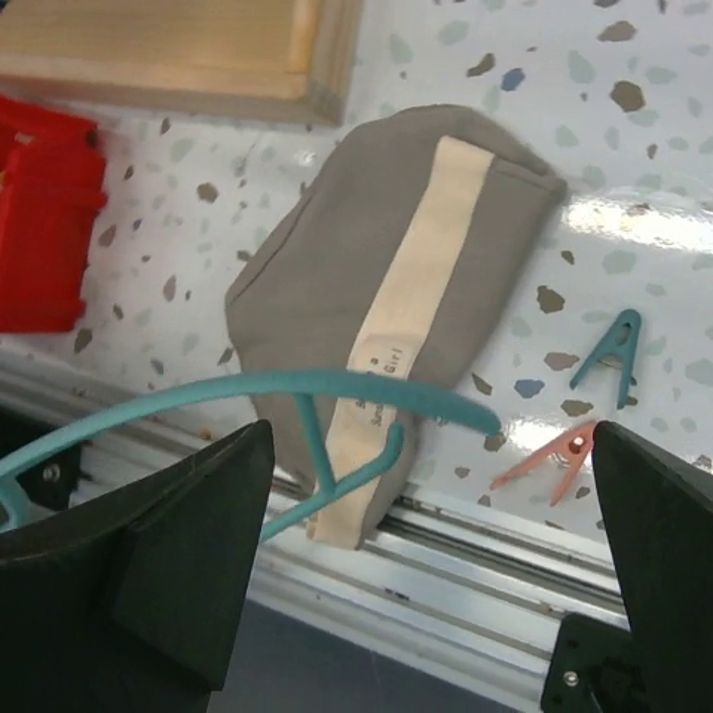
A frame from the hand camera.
**Question:** Out of reach or not: with a 0.1 m straight-line reach from the fingertips, is the orange clip at [575, 444] out of reach? Format: JSON
**Answer:** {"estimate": true}

**Question:** Hey, is the teal clip at [618, 345] off to the right of your fingertips? Format: JSON
**Answer:** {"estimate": true}

